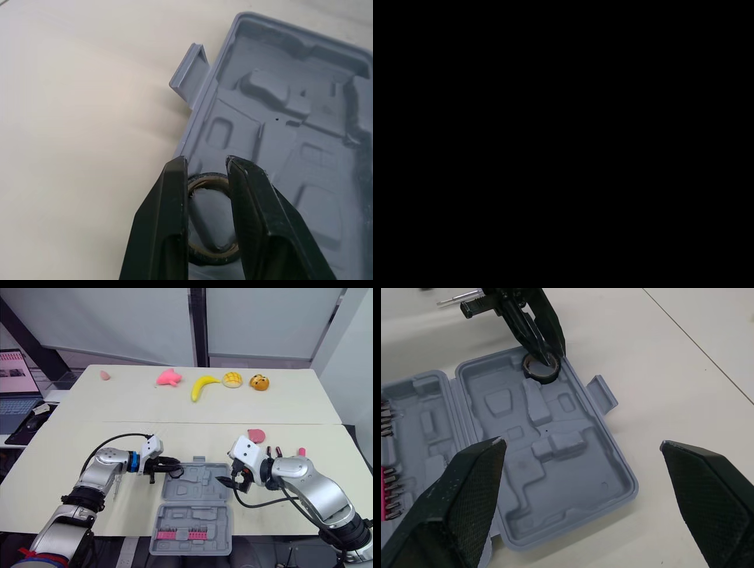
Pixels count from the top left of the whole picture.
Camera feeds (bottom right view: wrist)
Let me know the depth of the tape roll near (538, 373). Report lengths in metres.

0.251 metres.

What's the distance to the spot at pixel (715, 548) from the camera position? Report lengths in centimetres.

6.8 centimetres.

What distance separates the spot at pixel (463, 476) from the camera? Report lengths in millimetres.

64 millimetres.

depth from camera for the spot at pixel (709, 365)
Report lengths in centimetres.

29.2 centimetres.

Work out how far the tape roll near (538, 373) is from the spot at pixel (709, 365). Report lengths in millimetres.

221 millimetres.

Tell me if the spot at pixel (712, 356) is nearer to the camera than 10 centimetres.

No.

